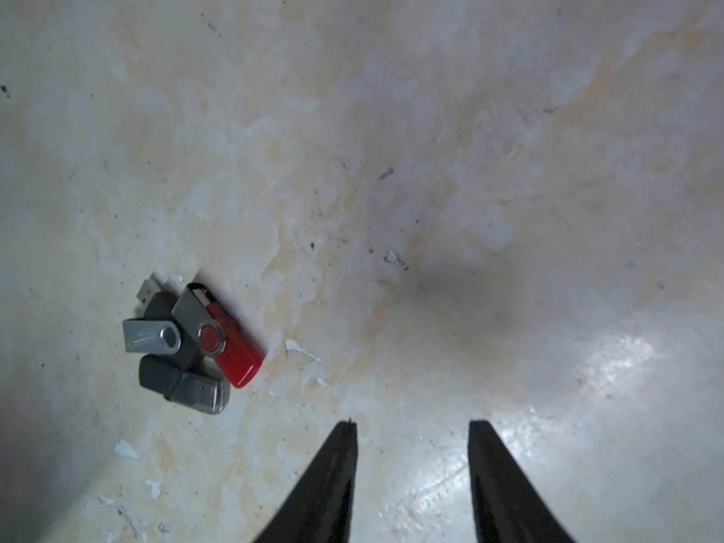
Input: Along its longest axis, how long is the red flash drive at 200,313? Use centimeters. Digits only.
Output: 5.4
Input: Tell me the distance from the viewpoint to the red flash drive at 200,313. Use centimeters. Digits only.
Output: 15.2
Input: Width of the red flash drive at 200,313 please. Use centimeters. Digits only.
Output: 2.0
